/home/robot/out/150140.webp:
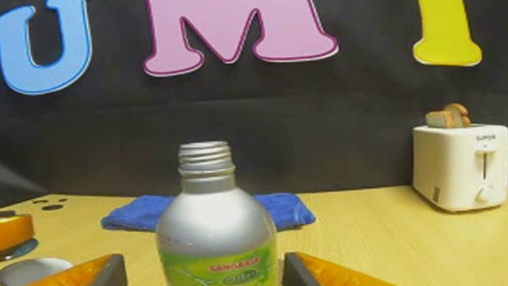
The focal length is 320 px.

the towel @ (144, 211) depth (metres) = 0.526
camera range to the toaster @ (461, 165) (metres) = 0.400
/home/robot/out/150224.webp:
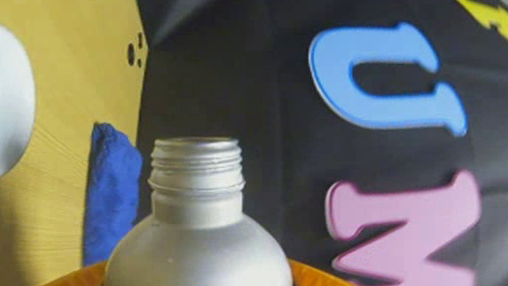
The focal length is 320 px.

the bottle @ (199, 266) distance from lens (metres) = 0.086
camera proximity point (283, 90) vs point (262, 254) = point (262, 254)
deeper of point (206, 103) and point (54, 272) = point (206, 103)
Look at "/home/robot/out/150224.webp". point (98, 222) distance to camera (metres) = 0.318
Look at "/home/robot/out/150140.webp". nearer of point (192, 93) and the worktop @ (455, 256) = worktop @ (455, 256)
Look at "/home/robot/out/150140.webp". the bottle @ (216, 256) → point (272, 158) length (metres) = 0.476
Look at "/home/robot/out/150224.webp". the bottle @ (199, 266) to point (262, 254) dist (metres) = 0.023
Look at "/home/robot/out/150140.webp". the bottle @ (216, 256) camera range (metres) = 0.138
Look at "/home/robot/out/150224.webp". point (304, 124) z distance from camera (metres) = 0.533
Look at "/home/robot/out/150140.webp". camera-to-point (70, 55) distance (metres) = 0.546
